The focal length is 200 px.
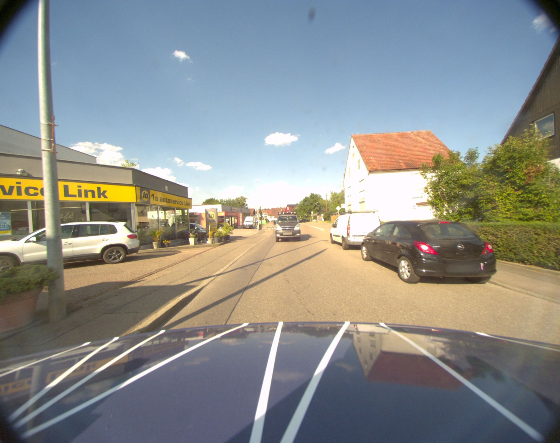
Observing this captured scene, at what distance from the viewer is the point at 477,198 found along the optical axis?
708cm

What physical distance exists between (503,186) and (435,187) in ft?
8.50

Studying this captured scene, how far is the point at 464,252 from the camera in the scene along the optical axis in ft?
13.0

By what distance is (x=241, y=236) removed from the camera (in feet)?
69.9

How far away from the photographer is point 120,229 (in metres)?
7.79

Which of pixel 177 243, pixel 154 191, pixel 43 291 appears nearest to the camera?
pixel 43 291

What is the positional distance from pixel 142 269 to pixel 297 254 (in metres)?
6.20

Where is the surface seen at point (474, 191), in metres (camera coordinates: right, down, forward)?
(6.99, -1.15, 7.09)

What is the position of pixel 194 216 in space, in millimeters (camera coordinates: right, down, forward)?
(-16235, -1394, 37058)

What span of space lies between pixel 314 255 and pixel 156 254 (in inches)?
322

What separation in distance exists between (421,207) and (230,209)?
31.8 meters

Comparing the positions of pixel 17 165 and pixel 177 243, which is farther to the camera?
pixel 177 243

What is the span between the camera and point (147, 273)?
6702 millimetres

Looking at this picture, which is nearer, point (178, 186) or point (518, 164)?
point (518, 164)

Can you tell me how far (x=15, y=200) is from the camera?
7.25m

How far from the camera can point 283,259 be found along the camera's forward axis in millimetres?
8029

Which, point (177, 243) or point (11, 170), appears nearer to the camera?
point (11, 170)

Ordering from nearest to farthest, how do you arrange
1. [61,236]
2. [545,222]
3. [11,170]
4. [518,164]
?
[545,222] → [518,164] → [61,236] → [11,170]

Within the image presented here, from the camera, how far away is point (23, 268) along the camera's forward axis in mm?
6070

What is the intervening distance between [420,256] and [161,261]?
9.41 metres

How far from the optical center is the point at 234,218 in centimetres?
3847

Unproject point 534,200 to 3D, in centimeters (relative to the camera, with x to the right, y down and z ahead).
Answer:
(712, -66, 553)

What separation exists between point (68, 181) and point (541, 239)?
15757 mm
